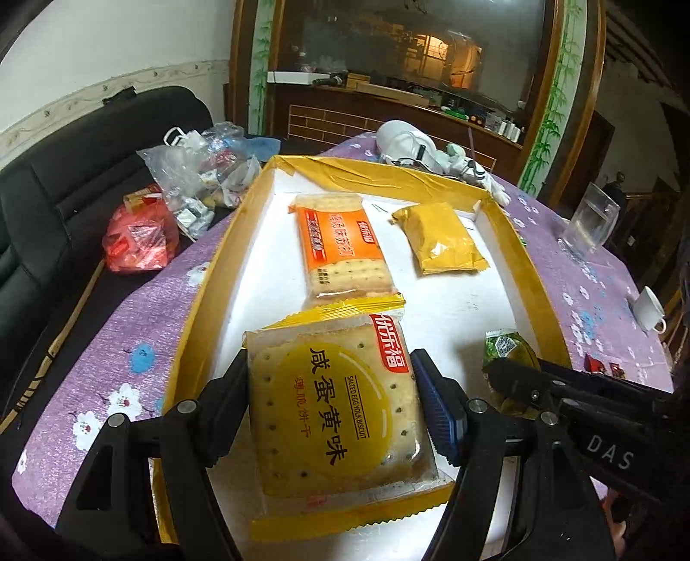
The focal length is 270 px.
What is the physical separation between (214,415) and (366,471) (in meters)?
0.054

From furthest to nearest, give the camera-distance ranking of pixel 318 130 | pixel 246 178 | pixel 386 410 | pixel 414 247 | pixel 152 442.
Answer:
pixel 318 130, pixel 246 178, pixel 414 247, pixel 386 410, pixel 152 442

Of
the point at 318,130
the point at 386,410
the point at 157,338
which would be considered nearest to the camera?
the point at 386,410

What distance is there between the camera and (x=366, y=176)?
244mm

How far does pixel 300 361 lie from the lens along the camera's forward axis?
0.333 feet

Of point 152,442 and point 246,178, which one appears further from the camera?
point 246,178

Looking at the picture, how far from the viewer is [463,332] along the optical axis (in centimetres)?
17.3

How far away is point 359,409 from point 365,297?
9.1cm

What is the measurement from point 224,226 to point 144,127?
95.7 centimetres

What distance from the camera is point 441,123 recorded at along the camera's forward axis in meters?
0.891

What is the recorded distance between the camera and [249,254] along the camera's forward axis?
19.2cm

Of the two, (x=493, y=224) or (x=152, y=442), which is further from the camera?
(x=493, y=224)

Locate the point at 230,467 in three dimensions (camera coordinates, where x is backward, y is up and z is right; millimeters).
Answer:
(-104, -94, -51)

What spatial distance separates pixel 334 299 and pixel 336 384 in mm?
78

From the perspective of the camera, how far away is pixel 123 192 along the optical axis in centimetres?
65.9

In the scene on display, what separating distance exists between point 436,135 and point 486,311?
3.380ft

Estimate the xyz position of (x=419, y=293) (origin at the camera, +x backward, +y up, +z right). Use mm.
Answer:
(-194, -8, 66)

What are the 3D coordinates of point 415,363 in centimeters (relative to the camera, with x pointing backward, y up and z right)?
(-9.9, -3.2, 3.4)

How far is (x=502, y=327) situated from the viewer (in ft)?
0.586

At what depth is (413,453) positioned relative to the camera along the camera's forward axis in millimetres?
78

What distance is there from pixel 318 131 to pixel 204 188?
2.033 ft

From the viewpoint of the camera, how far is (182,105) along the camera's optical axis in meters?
0.841

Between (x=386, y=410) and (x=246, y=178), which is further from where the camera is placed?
(x=246, y=178)
